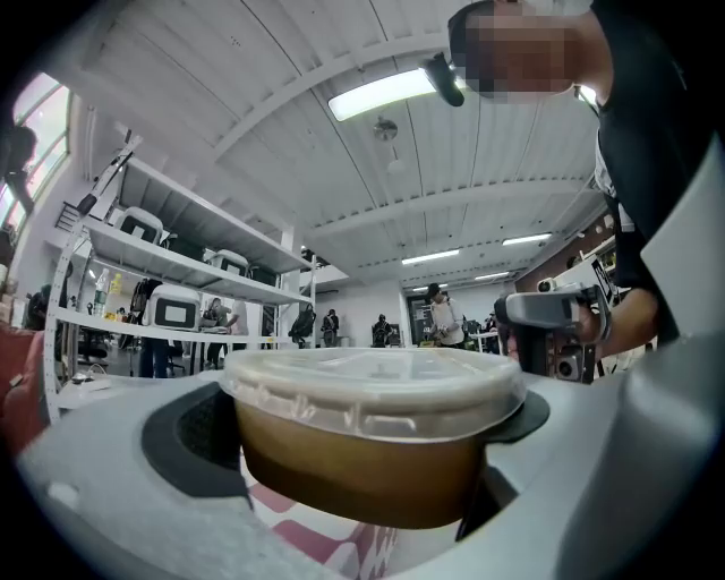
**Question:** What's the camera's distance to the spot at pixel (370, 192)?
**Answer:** 243.2 cm, roughly.

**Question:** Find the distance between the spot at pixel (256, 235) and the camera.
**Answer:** Around 136.2 cm.

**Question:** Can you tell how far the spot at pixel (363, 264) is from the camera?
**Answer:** 502.2 cm, roughly.

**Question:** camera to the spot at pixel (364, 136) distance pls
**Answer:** That's 154.8 cm.

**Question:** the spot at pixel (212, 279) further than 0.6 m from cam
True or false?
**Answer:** true

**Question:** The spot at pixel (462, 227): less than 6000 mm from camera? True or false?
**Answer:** true

